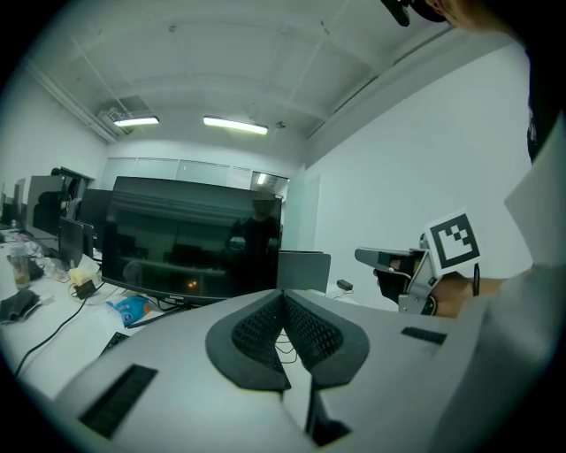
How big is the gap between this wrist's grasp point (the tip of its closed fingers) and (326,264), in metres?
0.57

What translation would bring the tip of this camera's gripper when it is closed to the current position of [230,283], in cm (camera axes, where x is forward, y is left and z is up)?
(29.2, 18.2, -13.8)

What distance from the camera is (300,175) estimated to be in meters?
2.90

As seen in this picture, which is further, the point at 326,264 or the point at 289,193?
the point at 289,193

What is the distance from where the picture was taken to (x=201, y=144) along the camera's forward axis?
113.75 inches

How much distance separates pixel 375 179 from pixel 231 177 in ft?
10.11

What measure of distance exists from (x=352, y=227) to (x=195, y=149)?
399.5 centimetres

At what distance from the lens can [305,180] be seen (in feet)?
10.59

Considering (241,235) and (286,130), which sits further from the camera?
(286,130)

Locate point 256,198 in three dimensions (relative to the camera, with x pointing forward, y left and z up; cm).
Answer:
(45.0, 9.1, 9.3)

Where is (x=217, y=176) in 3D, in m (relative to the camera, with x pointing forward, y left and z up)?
(3.055, 1.667, 1.235)

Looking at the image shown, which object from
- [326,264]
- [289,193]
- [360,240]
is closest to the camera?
[326,264]

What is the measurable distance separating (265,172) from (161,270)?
3493 millimetres

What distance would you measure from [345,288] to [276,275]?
0.56 metres

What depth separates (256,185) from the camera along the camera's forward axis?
11.368 ft

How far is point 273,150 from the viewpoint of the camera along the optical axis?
3516 mm

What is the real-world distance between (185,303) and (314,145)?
437.8 centimetres

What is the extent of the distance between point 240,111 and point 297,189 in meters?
2.70

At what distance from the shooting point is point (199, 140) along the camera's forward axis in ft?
9.39

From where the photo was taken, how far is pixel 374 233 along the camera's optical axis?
141.0 cm

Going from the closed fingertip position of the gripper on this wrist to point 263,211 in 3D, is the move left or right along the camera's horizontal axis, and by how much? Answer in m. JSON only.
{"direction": "left", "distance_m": 0.075}

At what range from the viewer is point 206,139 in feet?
9.59

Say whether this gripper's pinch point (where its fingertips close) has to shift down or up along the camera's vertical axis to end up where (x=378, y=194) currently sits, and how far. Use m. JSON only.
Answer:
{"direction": "up", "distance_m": 0.432}

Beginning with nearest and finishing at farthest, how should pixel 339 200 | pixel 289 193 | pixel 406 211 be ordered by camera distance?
pixel 406 211, pixel 339 200, pixel 289 193

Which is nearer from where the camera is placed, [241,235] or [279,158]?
[241,235]

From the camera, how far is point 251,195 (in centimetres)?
44.5

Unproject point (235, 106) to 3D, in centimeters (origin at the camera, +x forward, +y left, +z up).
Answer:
(267.8, 123.6, 308.9)
